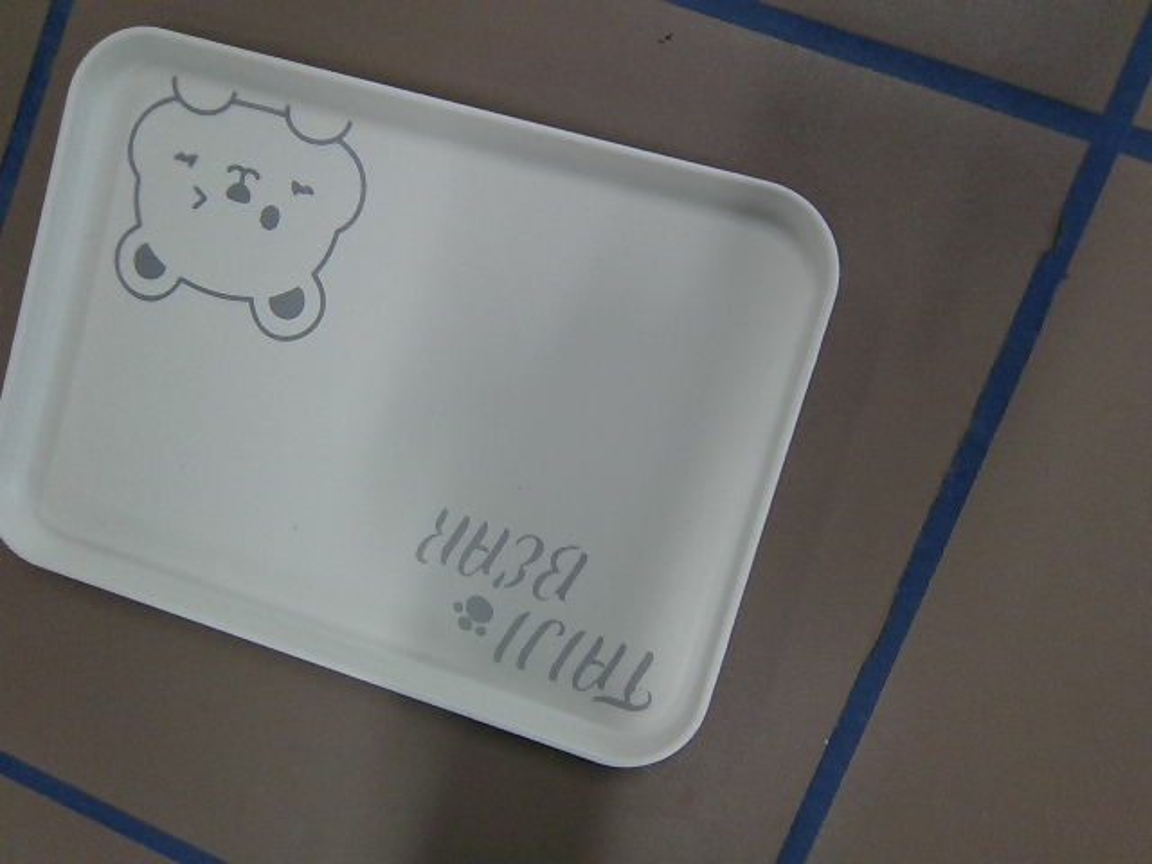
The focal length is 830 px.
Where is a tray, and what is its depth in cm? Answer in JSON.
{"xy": [402, 387], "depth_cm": 32.7}
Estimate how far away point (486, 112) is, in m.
0.313
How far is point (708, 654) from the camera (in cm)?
31.0
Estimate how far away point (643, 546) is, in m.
0.316
